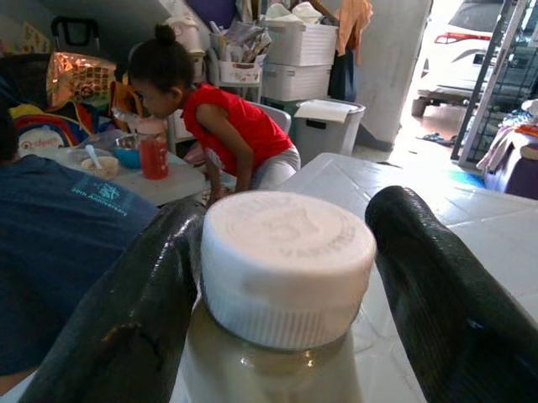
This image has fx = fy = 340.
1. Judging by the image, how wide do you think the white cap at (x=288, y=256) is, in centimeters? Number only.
3.4
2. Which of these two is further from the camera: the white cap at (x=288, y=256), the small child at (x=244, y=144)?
small child
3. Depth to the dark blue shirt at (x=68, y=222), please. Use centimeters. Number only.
50.7
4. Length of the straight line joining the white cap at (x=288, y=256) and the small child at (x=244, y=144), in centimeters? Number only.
92.9
